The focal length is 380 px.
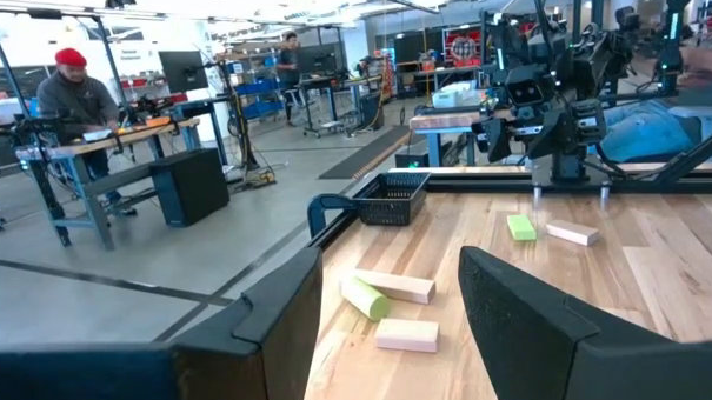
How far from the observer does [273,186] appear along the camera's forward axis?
156.16 inches

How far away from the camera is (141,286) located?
2325 millimetres

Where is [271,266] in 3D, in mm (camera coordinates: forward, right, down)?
(2353, -520, 408)

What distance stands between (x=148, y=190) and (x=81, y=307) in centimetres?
153.8

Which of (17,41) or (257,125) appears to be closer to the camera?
(17,41)

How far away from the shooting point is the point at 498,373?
0.084m

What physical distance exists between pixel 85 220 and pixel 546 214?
10.761 ft

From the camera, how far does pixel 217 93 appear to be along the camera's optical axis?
439.0cm

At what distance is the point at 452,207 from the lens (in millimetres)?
682

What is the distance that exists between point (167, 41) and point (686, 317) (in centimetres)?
500.0

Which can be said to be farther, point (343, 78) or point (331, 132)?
point (331, 132)

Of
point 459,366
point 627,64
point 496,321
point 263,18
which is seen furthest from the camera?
point 263,18

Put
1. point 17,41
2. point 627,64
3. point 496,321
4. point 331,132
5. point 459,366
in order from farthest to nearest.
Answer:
point 331,132 > point 17,41 > point 627,64 > point 459,366 > point 496,321

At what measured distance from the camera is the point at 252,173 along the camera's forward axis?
167.43 inches

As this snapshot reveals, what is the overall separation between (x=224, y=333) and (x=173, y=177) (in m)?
3.334

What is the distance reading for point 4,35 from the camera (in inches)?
127.11

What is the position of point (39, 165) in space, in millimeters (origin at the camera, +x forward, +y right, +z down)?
(2657, -2203, -242)

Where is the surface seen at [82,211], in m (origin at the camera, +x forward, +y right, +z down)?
(3.212, -2.298, 0.094)

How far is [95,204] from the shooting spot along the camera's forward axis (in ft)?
9.237

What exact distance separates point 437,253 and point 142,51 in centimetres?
464.2

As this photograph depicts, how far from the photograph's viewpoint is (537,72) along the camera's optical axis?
50.4cm

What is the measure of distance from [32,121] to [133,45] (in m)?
2.037

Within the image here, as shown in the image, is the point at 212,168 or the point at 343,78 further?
the point at 343,78
